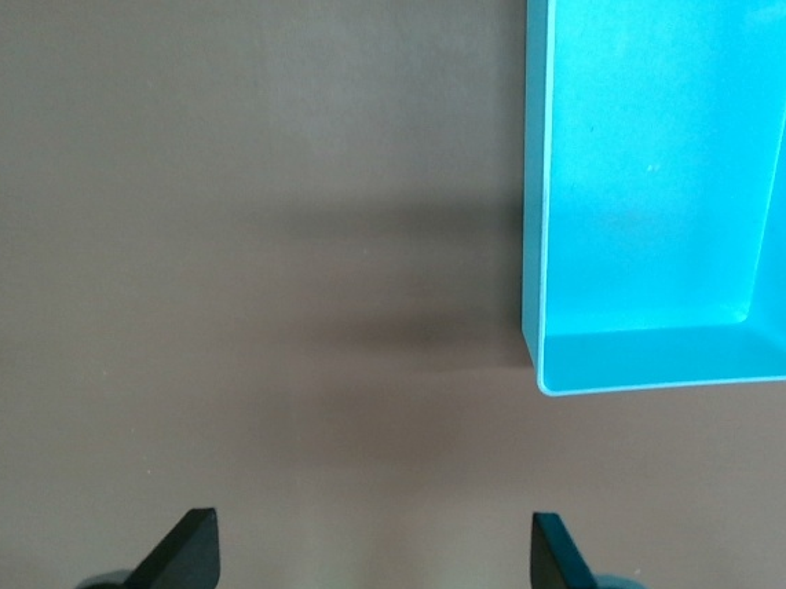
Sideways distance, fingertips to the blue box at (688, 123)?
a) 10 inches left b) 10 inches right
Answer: b
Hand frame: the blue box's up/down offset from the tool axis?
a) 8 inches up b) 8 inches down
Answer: a
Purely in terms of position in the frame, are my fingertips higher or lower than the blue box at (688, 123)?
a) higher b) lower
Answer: b
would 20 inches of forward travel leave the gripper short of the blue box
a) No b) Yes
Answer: a
